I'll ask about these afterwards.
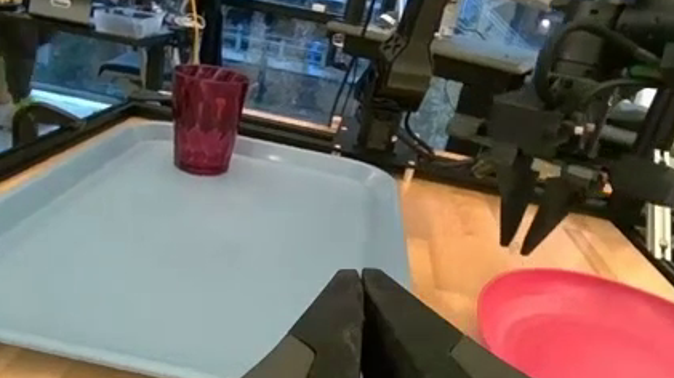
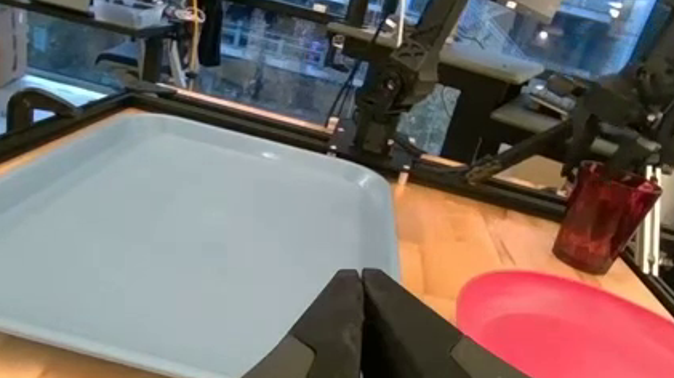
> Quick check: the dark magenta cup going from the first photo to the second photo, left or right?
Right.
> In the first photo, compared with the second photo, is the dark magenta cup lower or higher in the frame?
Higher.
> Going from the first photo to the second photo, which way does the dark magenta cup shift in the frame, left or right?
Right.
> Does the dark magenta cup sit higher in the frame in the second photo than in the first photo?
No.
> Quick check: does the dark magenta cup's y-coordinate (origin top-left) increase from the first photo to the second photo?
Yes.
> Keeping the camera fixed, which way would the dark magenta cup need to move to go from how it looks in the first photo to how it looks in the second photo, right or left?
Right.
